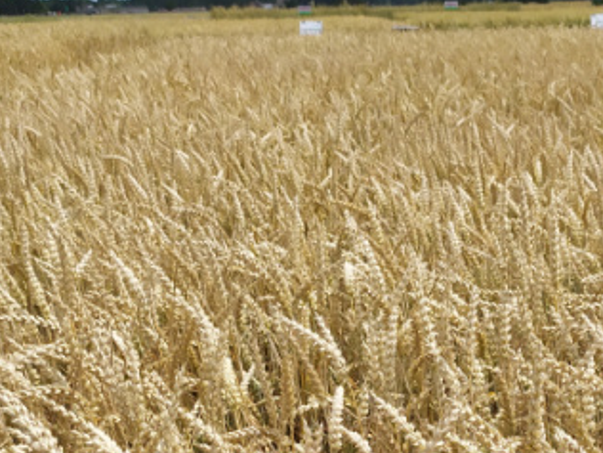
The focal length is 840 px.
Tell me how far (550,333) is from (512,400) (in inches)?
14.5

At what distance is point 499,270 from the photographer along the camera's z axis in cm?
149

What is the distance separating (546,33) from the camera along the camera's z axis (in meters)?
8.89

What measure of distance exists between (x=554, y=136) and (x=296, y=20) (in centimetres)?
2449

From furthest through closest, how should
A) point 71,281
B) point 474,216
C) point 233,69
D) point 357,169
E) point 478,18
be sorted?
point 478,18
point 233,69
point 357,169
point 474,216
point 71,281

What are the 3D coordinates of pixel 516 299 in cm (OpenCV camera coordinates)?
(30, 10, 113)

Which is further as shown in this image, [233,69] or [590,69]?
[233,69]

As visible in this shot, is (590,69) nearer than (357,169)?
No

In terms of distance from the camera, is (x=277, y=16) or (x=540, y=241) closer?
(x=540, y=241)

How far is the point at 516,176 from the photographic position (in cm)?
218

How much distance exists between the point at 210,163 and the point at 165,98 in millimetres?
1967

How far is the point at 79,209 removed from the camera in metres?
2.17

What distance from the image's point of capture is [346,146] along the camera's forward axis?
2.71 metres

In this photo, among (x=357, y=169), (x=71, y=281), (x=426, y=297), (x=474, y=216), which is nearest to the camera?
(x=426, y=297)

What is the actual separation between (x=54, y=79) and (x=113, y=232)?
4419mm

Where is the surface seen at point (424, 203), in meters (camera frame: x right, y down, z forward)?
(0.28, -0.05, 1.90)

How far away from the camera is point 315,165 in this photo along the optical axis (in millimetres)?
2745

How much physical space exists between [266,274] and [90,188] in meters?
1.06

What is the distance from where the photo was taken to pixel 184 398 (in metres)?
1.43

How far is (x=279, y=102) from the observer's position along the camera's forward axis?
4.10m

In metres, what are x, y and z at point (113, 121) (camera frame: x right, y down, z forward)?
(-0.76, -0.43, 3.65)

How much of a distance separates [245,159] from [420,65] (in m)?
3.36

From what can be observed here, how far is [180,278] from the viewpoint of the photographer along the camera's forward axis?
5.16 ft
